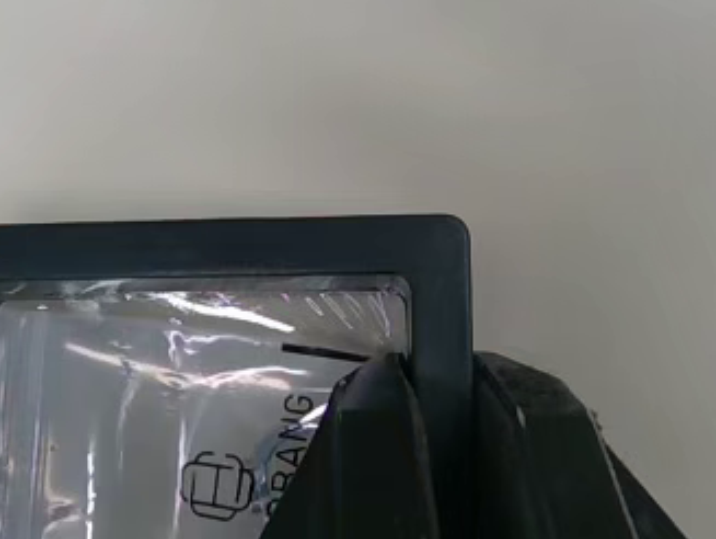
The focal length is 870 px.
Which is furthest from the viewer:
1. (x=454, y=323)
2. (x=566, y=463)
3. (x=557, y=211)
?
(x=557, y=211)

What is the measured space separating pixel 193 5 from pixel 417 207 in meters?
0.046

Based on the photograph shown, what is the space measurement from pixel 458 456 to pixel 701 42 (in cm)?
6.7

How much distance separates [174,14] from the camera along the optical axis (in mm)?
130

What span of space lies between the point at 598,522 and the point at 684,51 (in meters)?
0.075

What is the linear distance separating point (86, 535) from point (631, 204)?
7.8 centimetres

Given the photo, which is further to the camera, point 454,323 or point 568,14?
point 568,14

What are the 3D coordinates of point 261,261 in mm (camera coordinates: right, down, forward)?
(-10, -1, 94)

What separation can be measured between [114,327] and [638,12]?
80mm

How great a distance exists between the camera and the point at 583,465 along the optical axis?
0.228ft

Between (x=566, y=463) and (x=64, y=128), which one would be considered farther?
(x=64, y=128)

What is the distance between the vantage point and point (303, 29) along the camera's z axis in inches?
4.96

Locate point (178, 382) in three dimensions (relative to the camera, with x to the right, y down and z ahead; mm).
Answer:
(-21, 13, 99)

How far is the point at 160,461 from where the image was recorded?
0.098 metres

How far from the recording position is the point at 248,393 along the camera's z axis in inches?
3.86

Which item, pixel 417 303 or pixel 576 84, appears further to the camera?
pixel 576 84

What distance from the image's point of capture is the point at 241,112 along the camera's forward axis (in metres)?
0.125

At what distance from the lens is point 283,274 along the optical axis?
9.4 centimetres

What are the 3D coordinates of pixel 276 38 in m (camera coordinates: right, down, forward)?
(-0.012, -0.033, 0.126)

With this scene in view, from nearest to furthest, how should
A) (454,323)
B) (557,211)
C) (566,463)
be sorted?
(566,463)
(454,323)
(557,211)

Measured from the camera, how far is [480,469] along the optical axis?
0.084 metres

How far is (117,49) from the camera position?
0.130 meters
